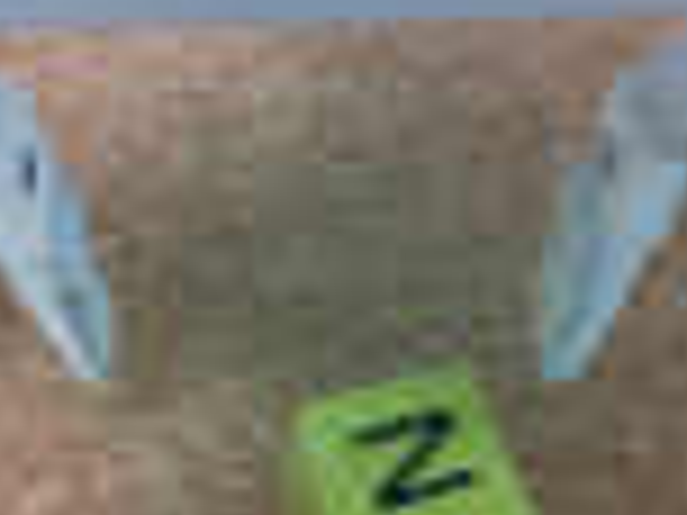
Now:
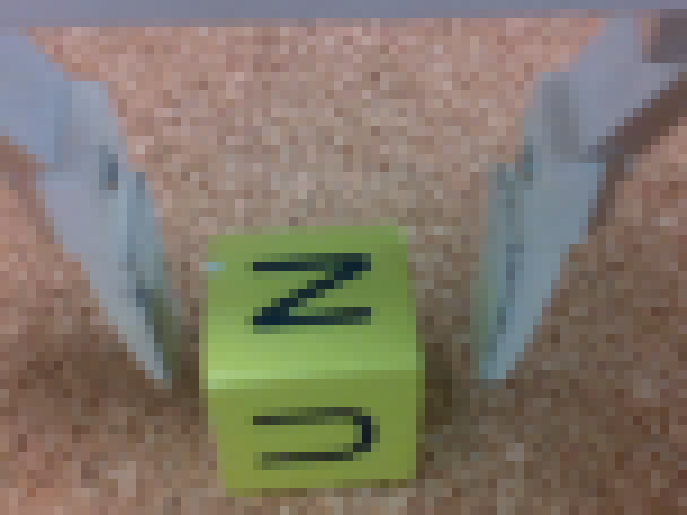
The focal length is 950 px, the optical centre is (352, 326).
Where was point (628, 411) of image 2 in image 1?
[636, 469]
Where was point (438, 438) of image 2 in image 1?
out of view
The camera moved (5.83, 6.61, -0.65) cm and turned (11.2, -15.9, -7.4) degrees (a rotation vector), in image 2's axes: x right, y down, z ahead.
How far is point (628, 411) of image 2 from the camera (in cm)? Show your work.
Match in image 1: (636, 469)
Lens distortion: small
With the camera's turn undone = (636, 469) rotated by (-11.2, 15.9, 7.4) degrees = (947, 766)
Shift in y = 766 - 411 = 355 px
Pixels from centre = 766 - 326 = 440 px
Depth = (focal length × move down - pixels from centre × move ahead) / shift = (950 × 6.61 - 440 × (-0.65)) / 355 = (6279.5 - (-286)) / 355 = 6565.5 / 355 = 18.5 cm
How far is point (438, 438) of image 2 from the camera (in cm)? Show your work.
Match in image 1: out of view, so can't triangulate
Depth ≈ 18.2 cm
